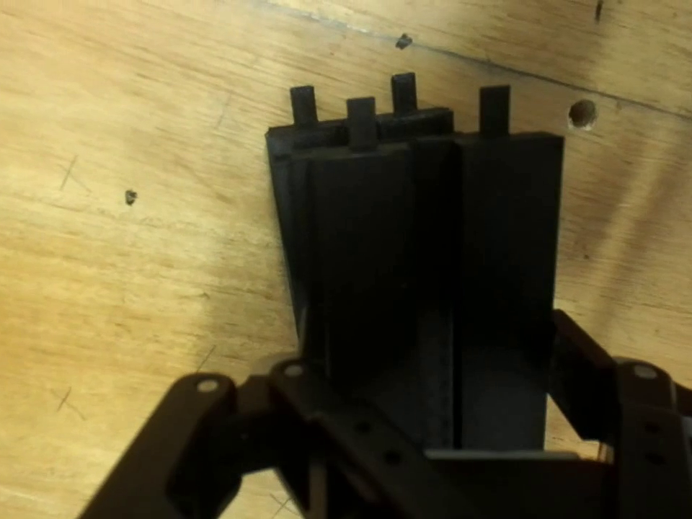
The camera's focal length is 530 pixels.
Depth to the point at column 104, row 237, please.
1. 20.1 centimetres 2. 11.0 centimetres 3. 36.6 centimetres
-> 1
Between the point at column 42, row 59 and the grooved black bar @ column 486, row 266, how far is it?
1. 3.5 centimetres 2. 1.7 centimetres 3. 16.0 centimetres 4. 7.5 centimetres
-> 3
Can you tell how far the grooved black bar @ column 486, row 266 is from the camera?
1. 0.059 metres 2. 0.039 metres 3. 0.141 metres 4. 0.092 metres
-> 3
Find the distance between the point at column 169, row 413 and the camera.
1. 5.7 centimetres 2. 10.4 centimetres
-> 2
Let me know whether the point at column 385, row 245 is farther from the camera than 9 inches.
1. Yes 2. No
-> 2
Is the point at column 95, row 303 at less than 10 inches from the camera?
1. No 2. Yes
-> 2
